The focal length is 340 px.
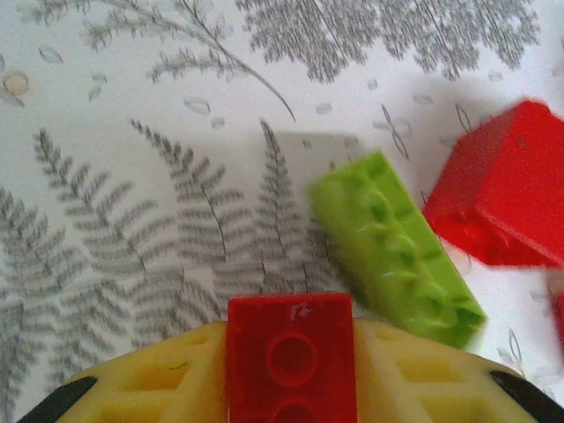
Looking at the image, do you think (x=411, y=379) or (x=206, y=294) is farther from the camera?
(x=206, y=294)

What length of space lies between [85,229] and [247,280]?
0.175 feet

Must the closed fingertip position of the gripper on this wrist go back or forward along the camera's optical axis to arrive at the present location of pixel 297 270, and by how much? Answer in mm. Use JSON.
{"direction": "forward", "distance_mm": 19}

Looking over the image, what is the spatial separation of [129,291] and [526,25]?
0.594 feet

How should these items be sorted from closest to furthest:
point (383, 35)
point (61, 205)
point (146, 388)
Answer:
1. point (146, 388)
2. point (61, 205)
3. point (383, 35)

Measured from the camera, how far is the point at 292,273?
0.112m

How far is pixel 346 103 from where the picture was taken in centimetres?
12.4

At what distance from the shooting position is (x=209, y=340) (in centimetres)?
7.9

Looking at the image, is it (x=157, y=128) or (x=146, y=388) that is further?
(x=157, y=128)

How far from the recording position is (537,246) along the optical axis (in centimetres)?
9.0

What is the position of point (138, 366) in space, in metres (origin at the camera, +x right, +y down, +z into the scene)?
(-0.030, 0.032, 0.070)

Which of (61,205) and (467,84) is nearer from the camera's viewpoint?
(61,205)

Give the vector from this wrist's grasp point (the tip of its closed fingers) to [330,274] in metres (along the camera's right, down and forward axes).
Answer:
(0.013, -0.014, 0.020)

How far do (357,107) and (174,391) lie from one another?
0.105 meters

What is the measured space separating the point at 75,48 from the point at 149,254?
0.075 metres

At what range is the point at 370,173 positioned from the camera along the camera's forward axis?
10.5 centimetres

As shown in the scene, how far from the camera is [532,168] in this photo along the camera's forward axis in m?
0.093

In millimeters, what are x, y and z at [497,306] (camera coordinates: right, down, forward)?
(74, 33, 118)

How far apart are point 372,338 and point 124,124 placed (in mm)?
100

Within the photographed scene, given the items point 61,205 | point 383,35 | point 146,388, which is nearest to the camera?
point 146,388

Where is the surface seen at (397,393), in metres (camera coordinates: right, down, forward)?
(0.019, 0.031, 0.058)

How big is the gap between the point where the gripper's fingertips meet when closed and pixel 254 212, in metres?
0.041

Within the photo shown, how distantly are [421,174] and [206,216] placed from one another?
7.7 centimetres

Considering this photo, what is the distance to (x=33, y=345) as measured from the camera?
0.328ft

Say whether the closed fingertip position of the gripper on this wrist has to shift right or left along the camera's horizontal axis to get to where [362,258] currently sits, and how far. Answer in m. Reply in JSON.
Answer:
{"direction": "right", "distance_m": 0.021}

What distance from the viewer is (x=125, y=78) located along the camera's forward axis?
11.6 cm

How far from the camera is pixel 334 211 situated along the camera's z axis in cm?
10.3
